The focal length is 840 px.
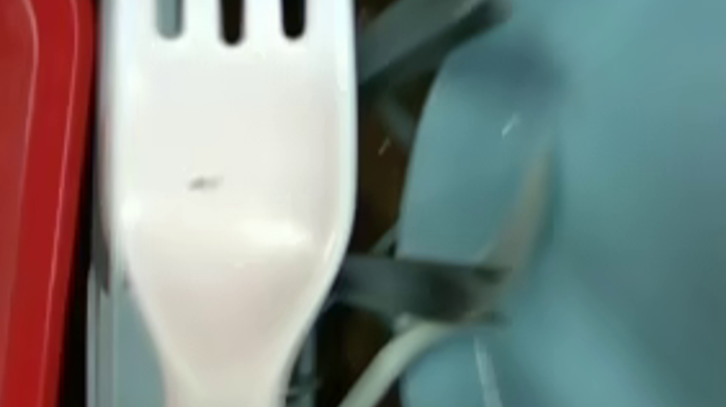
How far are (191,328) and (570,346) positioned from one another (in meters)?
0.12

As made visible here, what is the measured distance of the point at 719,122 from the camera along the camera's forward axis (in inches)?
6.52

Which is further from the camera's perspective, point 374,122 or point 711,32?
point 374,122

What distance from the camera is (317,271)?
101 millimetres

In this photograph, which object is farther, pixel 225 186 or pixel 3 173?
pixel 3 173

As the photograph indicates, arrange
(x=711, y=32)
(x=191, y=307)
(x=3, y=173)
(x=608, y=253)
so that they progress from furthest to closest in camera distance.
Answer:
(x=3, y=173) > (x=608, y=253) > (x=711, y=32) > (x=191, y=307)

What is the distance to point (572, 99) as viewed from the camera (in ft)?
0.61

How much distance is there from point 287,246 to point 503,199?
0.10 metres

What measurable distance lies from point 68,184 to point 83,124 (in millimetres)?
16

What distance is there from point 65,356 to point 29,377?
1.1 cm

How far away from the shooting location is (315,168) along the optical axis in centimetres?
10.6

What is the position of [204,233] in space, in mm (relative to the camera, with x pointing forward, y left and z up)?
(101, 20, -4)

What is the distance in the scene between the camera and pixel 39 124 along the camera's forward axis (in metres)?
0.21

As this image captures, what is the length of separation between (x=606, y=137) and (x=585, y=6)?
27mm

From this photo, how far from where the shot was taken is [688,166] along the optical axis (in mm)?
171

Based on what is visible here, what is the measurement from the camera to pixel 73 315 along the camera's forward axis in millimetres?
210

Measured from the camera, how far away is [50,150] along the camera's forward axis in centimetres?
20.6

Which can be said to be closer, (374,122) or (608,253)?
(608,253)

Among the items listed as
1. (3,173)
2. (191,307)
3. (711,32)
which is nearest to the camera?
(191,307)

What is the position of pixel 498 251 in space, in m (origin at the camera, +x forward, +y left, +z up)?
(0.197, -0.029, -0.011)

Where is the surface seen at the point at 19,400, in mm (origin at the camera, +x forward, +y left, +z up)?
(203, 89, -51)

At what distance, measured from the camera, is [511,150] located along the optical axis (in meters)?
0.20

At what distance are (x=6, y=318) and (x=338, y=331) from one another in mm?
87
